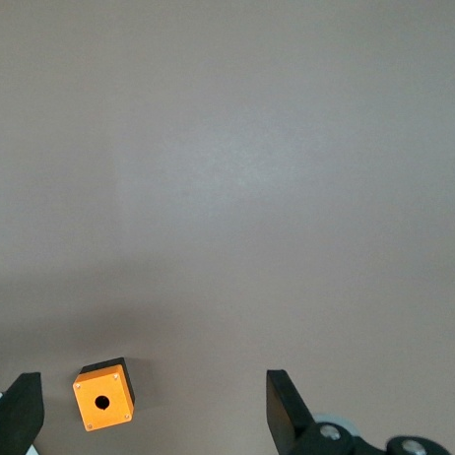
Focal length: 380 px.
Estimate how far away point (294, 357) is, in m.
0.626
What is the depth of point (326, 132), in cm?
59.6
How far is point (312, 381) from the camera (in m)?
0.630
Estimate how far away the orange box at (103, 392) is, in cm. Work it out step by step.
True size ~ 9.5 cm
Edges: (95, 363), (112, 424)
Size in the image = sqrt((112 - 95)**2 + (424 - 363)**2) = 63 px
Depth = focal length * true size / size in the image = 380 * 9.5 / 63 = 57.3 cm
